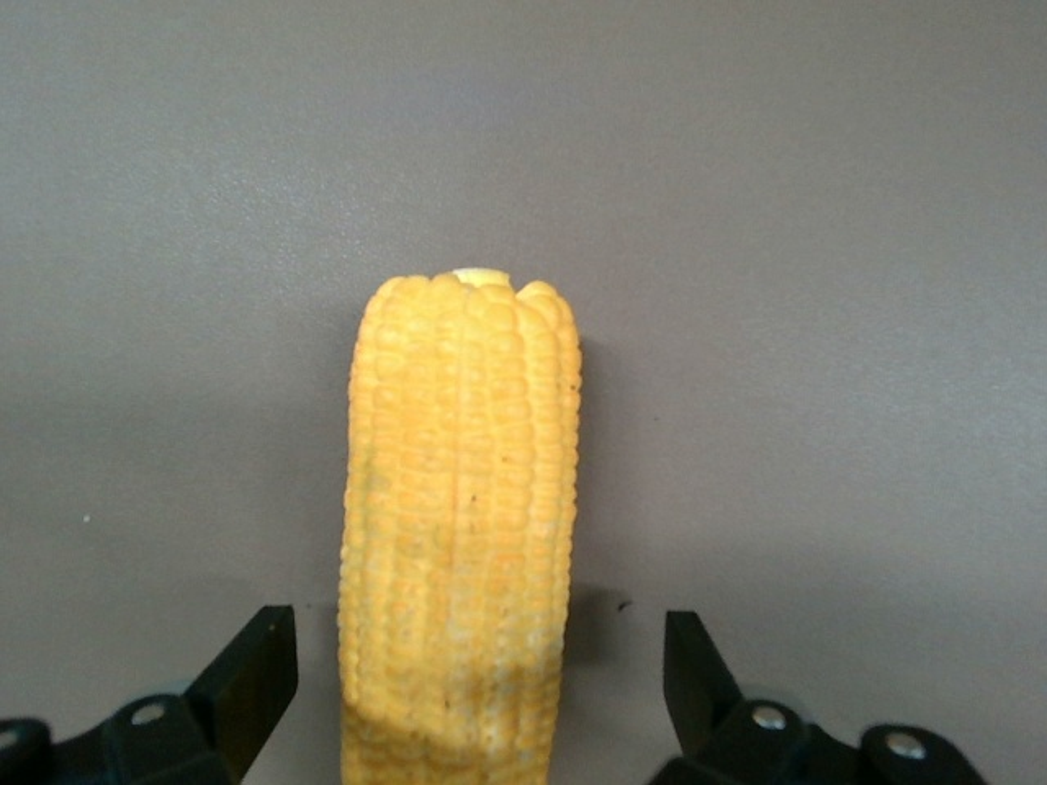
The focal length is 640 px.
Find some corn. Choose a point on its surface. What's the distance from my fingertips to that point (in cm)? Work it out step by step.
Where the fingertips would meet: at (485, 625), depth ≈ 16.4 cm
Corn: at (467, 363), depth ≈ 12.2 cm
Forward = object depth − fingertip depth = 12.2 − 16.4 = -4.2 cm
Right of the fingertips ≈ -0.1 cm
Down from the fingertips ≈ -6.6 cm
Distance = √(forward² + right² + down²) = √((-4.2)² + (-0.1)² + (-6.6)²) = 7.8 cm
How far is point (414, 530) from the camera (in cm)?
12.3
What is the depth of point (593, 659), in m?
0.167
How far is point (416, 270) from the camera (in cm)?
17.0
